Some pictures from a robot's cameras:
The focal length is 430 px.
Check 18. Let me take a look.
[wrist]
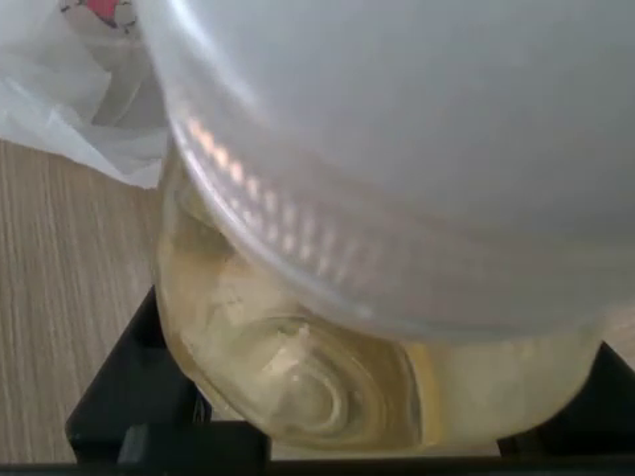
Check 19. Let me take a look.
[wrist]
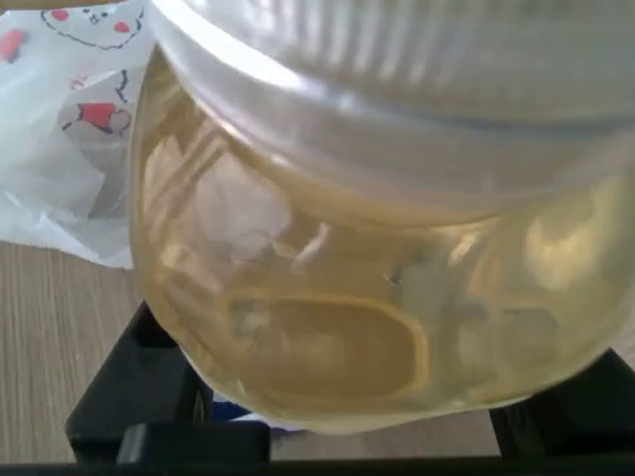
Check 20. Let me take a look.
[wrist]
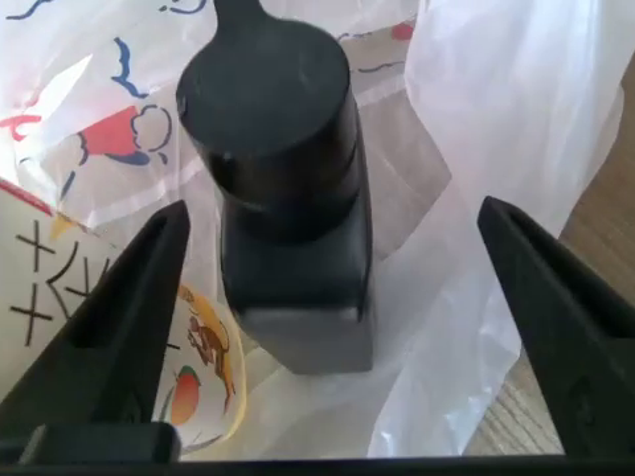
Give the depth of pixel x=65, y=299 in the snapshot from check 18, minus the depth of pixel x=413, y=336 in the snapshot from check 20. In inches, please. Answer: 4
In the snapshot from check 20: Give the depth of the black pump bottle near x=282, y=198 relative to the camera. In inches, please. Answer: 3
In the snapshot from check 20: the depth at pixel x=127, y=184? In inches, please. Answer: 8
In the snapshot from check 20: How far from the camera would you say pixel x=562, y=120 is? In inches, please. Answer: 5
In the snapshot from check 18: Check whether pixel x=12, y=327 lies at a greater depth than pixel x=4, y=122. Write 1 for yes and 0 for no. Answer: 0
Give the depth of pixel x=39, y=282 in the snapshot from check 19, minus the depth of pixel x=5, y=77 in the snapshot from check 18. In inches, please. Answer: 3
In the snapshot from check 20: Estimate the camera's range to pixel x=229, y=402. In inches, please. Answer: 6
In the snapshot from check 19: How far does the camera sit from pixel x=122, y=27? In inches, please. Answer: 13
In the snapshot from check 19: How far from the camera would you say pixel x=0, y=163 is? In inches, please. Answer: 12
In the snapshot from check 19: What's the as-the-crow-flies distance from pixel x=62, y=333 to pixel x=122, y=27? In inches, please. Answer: 9
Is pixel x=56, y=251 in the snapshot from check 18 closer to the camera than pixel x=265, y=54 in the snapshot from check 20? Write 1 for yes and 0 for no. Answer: 0
